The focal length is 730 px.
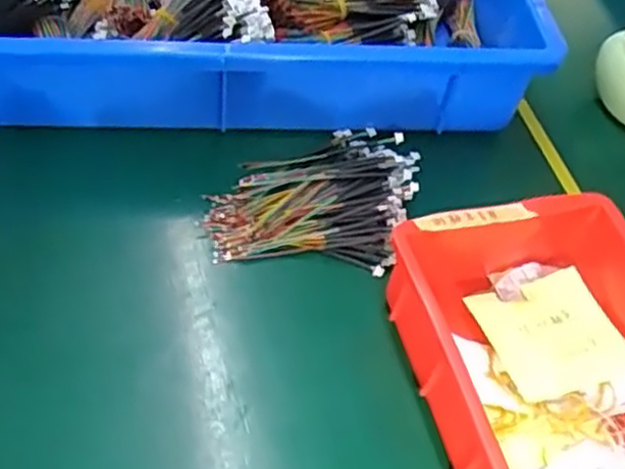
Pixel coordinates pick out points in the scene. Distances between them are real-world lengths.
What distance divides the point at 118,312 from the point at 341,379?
0.426 feet

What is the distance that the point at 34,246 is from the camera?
433mm

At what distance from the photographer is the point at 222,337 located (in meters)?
0.416

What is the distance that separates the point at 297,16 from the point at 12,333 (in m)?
0.303

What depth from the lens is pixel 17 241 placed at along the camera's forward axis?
433 millimetres

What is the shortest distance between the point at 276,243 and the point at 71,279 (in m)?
0.124

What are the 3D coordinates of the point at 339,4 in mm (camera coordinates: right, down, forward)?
(20, -178, 563)

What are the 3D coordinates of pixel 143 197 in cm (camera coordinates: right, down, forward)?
(-11.0, -2.4, 47.0)

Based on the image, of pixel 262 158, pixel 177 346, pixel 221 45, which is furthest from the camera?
pixel 262 158

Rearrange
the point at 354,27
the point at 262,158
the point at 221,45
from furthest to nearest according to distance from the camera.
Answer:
the point at 354,27 → the point at 262,158 → the point at 221,45

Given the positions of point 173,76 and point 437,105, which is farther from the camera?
point 437,105

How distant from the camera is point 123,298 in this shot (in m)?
0.417

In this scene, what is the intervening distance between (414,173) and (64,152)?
239mm

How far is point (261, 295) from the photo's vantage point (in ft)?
1.437

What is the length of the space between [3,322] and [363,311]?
20.2 centimetres

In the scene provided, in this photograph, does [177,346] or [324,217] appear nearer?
[177,346]

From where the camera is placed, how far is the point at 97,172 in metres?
0.485

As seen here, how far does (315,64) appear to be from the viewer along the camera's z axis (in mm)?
466

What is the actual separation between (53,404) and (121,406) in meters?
0.034

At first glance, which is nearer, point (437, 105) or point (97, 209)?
point (97, 209)

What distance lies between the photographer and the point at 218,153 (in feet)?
1.631

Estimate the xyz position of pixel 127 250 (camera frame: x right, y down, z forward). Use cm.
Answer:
(-11.3, 1.0, 44.3)

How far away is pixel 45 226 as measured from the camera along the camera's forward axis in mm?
445
